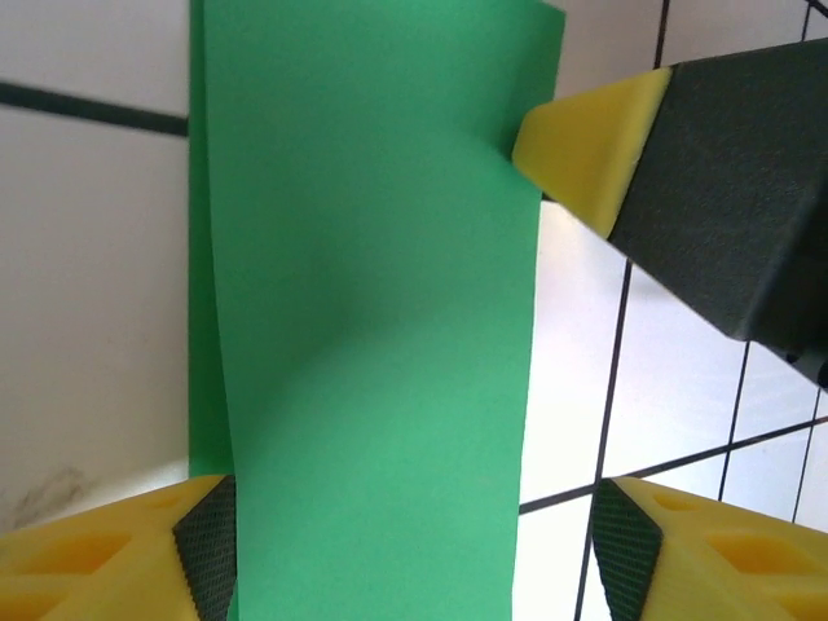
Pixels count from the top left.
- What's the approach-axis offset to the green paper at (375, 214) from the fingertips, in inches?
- Around 2.0in to go.
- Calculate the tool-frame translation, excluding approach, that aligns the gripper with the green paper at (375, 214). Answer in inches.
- It's 0.4in left and 1.6in up.
